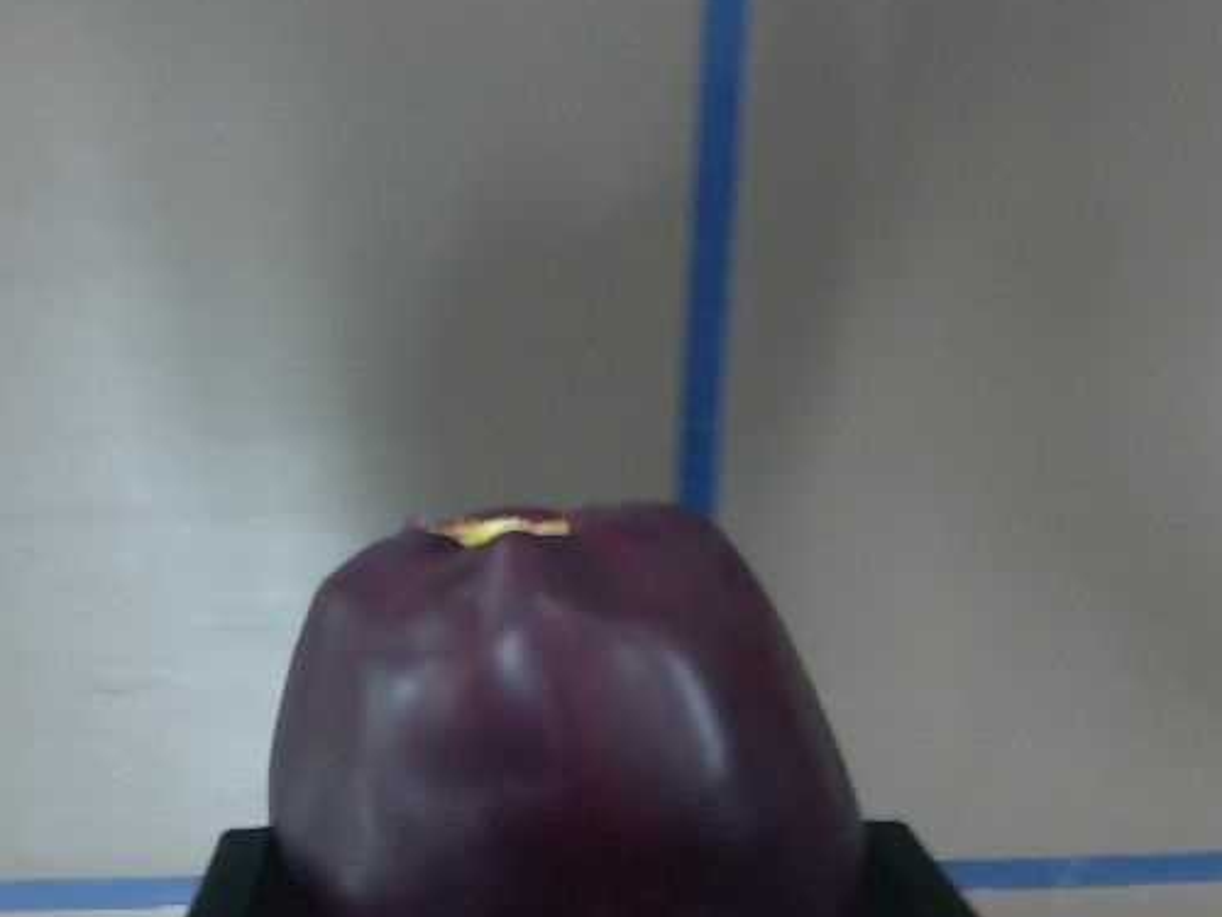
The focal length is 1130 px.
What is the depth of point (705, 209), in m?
0.26
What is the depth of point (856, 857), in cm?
13.7
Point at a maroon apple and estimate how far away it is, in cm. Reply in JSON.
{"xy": [565, 815], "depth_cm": 12.5}
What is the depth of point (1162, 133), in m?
0.25
